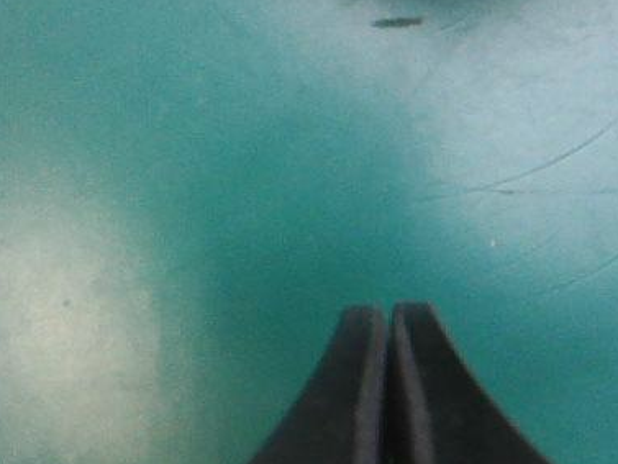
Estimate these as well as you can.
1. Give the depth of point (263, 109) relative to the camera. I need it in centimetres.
About 15.0cm
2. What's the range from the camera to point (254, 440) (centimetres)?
About 15.9cm
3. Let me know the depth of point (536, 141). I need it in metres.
About 0.149m
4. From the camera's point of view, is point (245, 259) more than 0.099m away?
Yes
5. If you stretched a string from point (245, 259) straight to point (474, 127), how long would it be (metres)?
About 0.050m
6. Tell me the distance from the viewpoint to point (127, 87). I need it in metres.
About 0.151m
